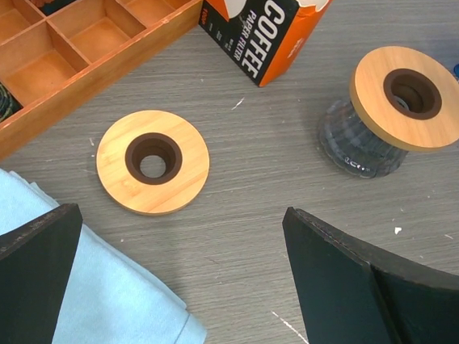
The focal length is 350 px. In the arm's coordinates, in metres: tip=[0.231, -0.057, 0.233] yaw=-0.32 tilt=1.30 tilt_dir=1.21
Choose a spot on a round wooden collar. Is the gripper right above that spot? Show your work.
Round wooden collar: pixel (408, 98)
Spot straight below the gripper: (157, 277)
Gap right in the image ≈ 0.251 m
Gap up in the image ≈ 0.172 m
Image right, in the arm's axes = (cos(yaw), sin(yaw)) = (cos(-0.32), sin(-0.32)) = (0.949, -0.315)
Image up, in the arm's axes = (-sin(yaw), cos(yaw)) = (0.315, 0.949)
Move = gap right * image right + gap up * image up = 0.251 * (0.949, -0.315) + 0.172 * (0.315, 0.949) = (0.292, 0.084) m
Goal = tip + move = (0.231, -0.057) + (0.292, 0.084) = (0.523, 0.027) m
Distance to move = sqrt(0.292^2 + 0.084^2) = 0.304 m
Lined up (within 0.02 m)? 0.304 >= 0.02, so no
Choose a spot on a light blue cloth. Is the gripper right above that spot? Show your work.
Light blue cloth: pixel (127, 324)
Spot straight below the gripper: (157, 277)
Gap right in the image ≈ -0.025 m
Gap up in the image ≈ -0.041 m
Image right, in the arm's axes = (cos(yaw), sin(yaw)) = (cos(-0.32), sin(-0.32)) = (0.949, -0.315)
Image up, in the arm's axes = (-sin(yaw), cos(yaw)) = (0.315, 0.949)
Move = gap right * image right + gap up * image up = -0.025 * (0.949, -0.315) + (-0.041) * (0.315, 0.949) = (-0.037, -0.031) m
Goal = tip + move = (0.231, -0.057) + (-0.037, -0.031) = (0.194, -0.088) m
Distance to move = sqrt((-0.037)^2 + (-0.031)^2) = 0.048 m
Lined up (within 0.02 m)? 0.048 >= 0.02, so no
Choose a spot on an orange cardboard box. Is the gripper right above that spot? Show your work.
Orange cardboard box: pixel (263, 10)
Spot straight below the gripper: (157, 277)
Gap right in the image ≈ 0.102 m
Gap up in the image ≈ 0.269 m
Image right, in the arm's axes = (cos(yaw), sin(yaw)) = (cos(-0.32), sin(-0.32)) = (0.949, -0.315)
Image up, in the arm's axes = (-sin(yaw), cos(yaw)) = (0.315, 0.949)
Move = gap right * image right + gap up * image up = 0.102 * (0.949, -0.315) + 0.269 * (0.315, 0.949) = (0.182, 0.223) m
Goal = tip + move = (0.231, -0.057) + (0.182, 0.223) = (0.413, 0.166) m
Distance to move = sqrt(0.182^2 + 0.223^2) = 0.288 m
Lined up (within 0.02 m)? 0.288 >= 0.02, so no
